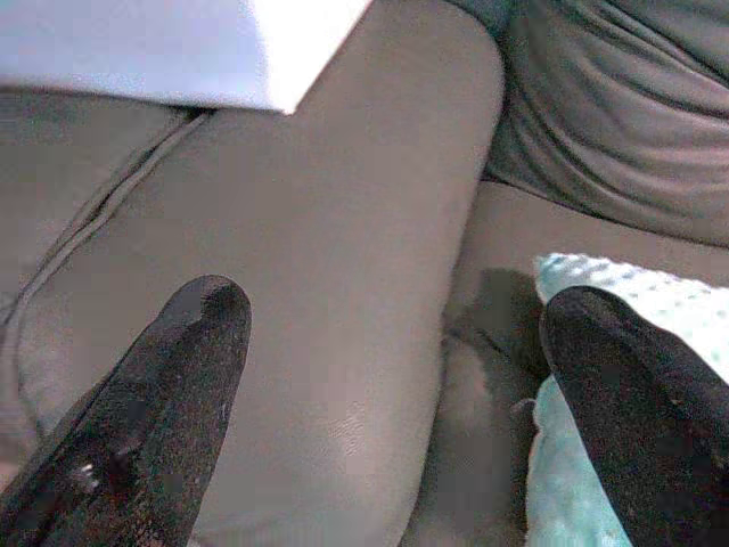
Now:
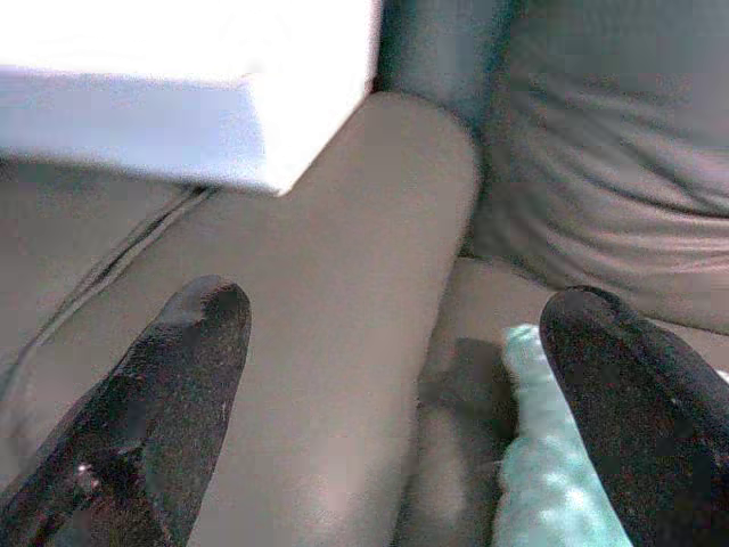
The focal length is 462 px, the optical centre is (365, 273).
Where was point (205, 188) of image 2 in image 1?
[200, 111]
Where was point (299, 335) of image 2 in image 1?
[312, 274]
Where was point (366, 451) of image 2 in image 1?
[392, 397]
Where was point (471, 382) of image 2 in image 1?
[497, 315]
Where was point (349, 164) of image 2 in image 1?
[358, 79]
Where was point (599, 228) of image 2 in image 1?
[638, 143]
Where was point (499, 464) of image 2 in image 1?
[532, 402]
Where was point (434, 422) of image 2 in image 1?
[460, 357]
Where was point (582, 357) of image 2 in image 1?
on the gripper
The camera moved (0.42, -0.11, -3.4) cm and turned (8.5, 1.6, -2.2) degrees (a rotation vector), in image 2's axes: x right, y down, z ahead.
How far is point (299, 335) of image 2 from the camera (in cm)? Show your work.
Match in image 1: (312, 274)
Lens distortion: small
Corrected for the turn = (312, 274) rotated by (-8.5, -1.6, 2.2) degrees = (297, 341)
Shift in y = 341 − 335 = 6 px, too small to triangulate
Depth ≈ 29.9 cm
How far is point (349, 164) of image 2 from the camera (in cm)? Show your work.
Match in image 1: (358, 79)
Lens distortion: small
Corrected for the turn = (358, 79) rotated by (-8.5, -1.6, 2.2) degrees = (352, 155)
Shift in y = 155 − 164 = -9 px, too small to triangulate
Depth ≈ 45.4 cm
